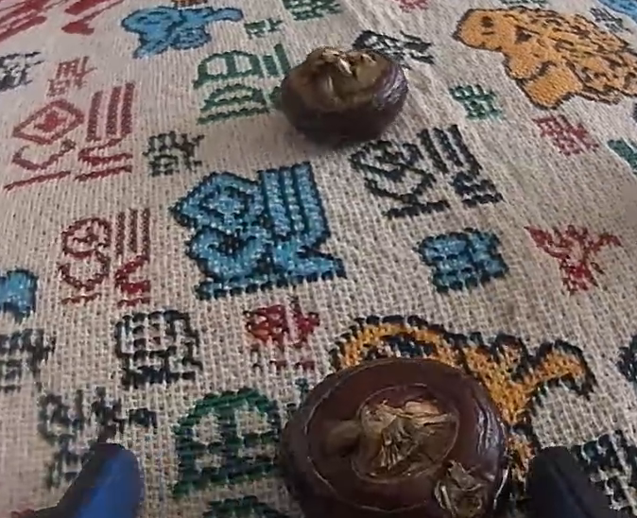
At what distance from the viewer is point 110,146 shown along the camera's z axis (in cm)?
19.8

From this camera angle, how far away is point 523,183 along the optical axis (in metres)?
0.176

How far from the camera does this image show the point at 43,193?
0.597ft

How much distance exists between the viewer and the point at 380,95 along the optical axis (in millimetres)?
177

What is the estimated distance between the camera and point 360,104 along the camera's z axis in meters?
0.175

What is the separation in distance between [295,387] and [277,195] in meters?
0.066

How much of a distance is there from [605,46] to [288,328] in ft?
0.700

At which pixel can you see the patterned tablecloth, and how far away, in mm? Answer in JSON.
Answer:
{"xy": [243, 145], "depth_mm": 192}

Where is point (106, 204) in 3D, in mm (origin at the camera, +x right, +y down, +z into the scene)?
(-67, -18, 176)

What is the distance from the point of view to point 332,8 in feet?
0.865

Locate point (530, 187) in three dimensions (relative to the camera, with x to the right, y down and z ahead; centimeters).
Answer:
(6.7, -2.3, 17.5)

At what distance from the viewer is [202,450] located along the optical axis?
0.121m

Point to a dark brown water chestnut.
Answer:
(396, 468)

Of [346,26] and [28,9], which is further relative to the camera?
[28,9]

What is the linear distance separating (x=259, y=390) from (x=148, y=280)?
4.7cm

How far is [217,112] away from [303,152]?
0.042m

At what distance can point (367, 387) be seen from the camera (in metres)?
0.110

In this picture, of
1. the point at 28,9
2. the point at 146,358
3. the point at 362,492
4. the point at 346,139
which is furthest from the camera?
the point at 28,9

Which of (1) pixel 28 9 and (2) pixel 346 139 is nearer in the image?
(2) pixel 346 139
